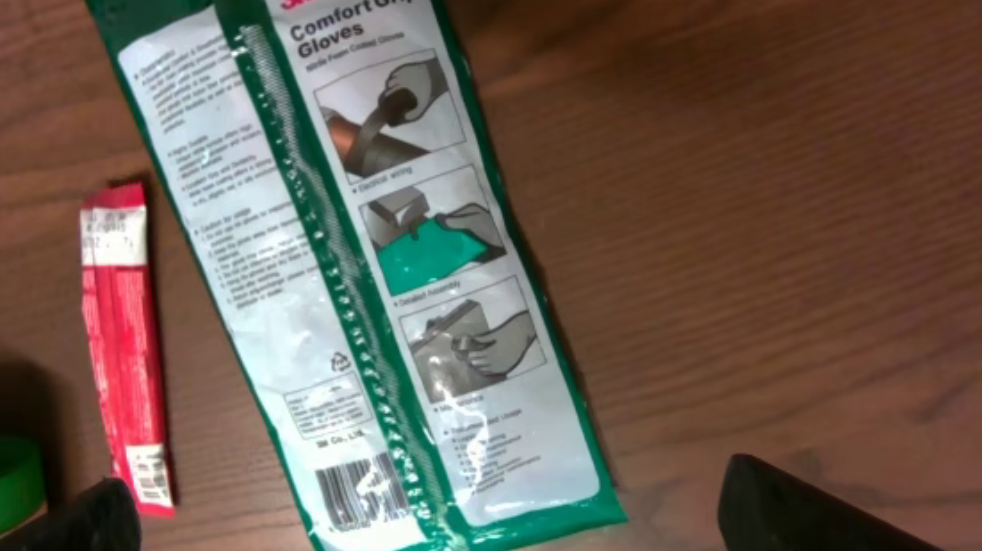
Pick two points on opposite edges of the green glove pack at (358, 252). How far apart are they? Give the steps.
Physical span ≈ 12.8 cm
Endpoints: (217, 303), (505, 200)
Span in the image = √((505 - 217)² + (303 - 200)²) = 306 px
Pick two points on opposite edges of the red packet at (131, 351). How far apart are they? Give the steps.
Physical span ≈ 3.0 cm
Endpoints: (92, 355), (158, 349)
Span in the image = √((158 - 92)² + (355 - 349)²) = 66 px
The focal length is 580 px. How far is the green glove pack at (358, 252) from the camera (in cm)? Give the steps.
Distance from the camera = focal length · physical span / span in the image = 580 · 12.8 / 306 = 24.3 cm
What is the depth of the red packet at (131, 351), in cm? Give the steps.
Distance from the camera = focal length · physical span / span in the image = 580 · 3.0 / 66 = 26.4 cm
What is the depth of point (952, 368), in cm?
23.7
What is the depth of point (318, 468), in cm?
25.4
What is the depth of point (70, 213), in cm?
25.9
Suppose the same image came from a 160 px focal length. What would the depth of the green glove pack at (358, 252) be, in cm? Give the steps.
Distance from the camera = focal length · physical span / span in the image = 160 · 12.8 / 306 = 6.7 cm
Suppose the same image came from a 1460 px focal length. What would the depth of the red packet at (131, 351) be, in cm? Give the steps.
Distance from the camera = focal length · physical span / span in the image = 1460 · 3.0 / 66 = 66.4 cm
